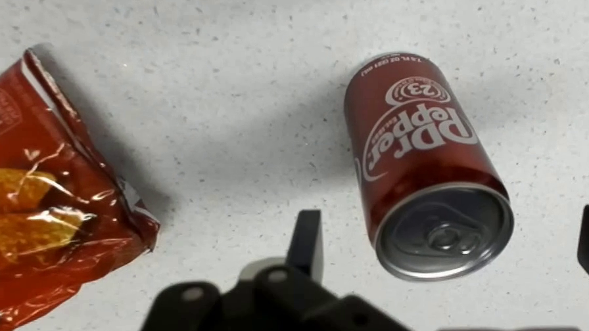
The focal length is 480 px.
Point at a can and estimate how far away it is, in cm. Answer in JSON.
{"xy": [440, 221], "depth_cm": 17.9}
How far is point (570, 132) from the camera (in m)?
0.294
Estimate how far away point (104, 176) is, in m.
0.236
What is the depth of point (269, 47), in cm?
23.3
